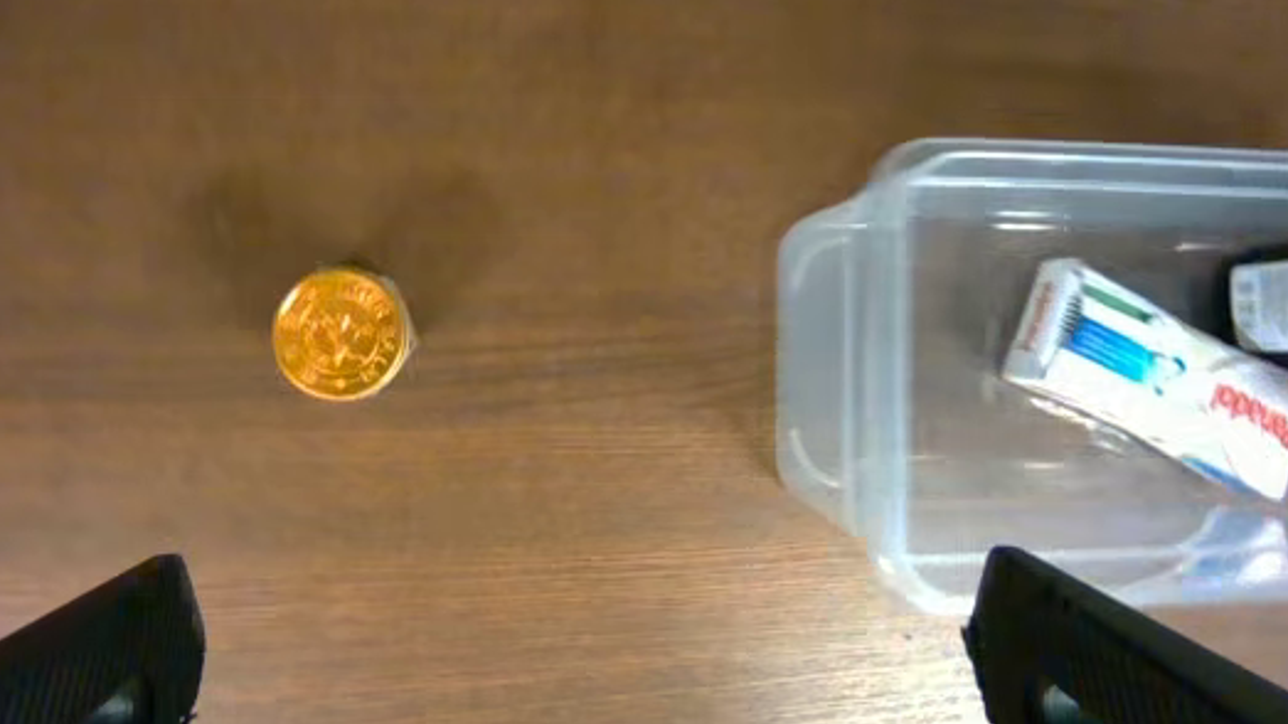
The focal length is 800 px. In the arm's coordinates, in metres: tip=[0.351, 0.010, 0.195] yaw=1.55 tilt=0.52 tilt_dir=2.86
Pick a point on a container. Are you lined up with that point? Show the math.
Container: pixel (944, 466)
Spot straight below the gripper: (506, 425)
Gap right in the picture ≈ 0.179 m
Gap up in the picture ≈ -0.016 m
Picture right, in the arm's axes = (cos(yaw), sin(yaw)) = (cos(1.55), sin(1.55)) = (0.021, 1.000)
Picture up, in the arm's axes = (-sin(yaw), cos(yaw)) = (-1.000, 0.021)
Move = gap right × picture right + gap up × picture up = 0.179 × (0.021, 1.000) + (-0.016) × (-1.000, 0.021) = (0.020, 0.179) m
Goal = tip + move = (0.351, 0.010) + (0.020, 0.179) = (0.371, 0.189) m
Length of the move = √(0.020² + 0.179²) = 0.180 m
Lined up (within 0.02 m)? 0.180 ≥ 0.02, so no
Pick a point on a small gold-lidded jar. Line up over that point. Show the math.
Small gold-lidded jar: pixel (341, 318)
Spot straight below the gripper: (506, 425)
Gap right in the picture ≈ -0.054 m
Gap up in the picture ≈ 0.038 m
Picture right, in the arm's axes = (cos(yaw), sin(yaw)) = (cos(1.55), sin(1.55)) = (0.021, 1.000)
Picture up, in the arm's axes = (-sin(yaw), cos(yaw)) = (-1.000, 0.021)
Move = gap right × picture right + gap up × picture up = -0.054 × (0.021, 1.000) + 0.038 × (-1.000, 0.021) = (-0.039, -0.053) m
Goal = tip + move = (0.351, 0.010) + (-0.039, -0.053) = (0.312, -0.043) m
Length of the move = √((-0.039)² + (-0.053)²) = 0.066 m
Lined up before moving (within 0.02 m)? 0.066 ≥ 0.02, so no
